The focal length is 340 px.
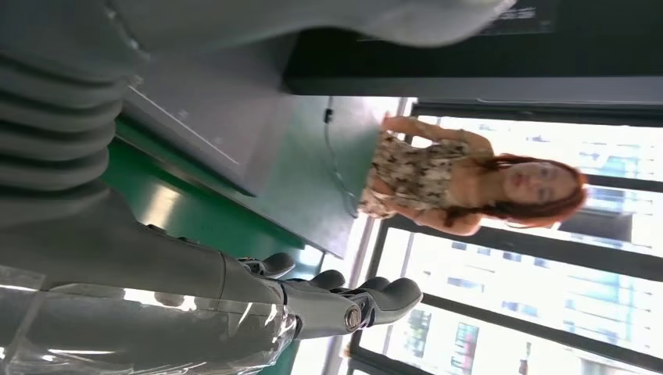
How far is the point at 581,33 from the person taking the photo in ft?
0.936
